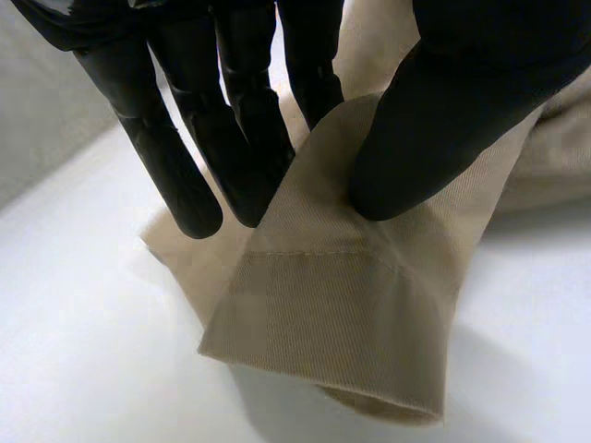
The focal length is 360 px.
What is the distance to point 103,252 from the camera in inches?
11.50

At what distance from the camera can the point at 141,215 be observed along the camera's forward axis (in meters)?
0.31

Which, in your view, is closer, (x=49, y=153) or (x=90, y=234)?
(x=90, y=234)

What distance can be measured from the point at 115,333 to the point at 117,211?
0.15m

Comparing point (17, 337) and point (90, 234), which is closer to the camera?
point (17, 337)

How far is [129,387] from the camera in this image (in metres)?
0.19

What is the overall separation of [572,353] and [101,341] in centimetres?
23.7

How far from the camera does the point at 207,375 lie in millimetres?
174

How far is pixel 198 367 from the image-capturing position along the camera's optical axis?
0.18 m

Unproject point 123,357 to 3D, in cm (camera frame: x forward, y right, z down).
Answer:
(20.2, -9.7, 7.5)

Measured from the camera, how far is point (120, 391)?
18.6 centimetres

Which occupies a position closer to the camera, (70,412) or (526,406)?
(526,406)

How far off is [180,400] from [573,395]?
0.16 metres

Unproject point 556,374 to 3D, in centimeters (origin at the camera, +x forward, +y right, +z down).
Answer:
(13.1, 9.5, 5.5)

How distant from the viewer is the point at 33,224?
1.353 ft

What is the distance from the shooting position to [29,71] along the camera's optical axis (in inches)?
20.97

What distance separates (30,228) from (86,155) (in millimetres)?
162
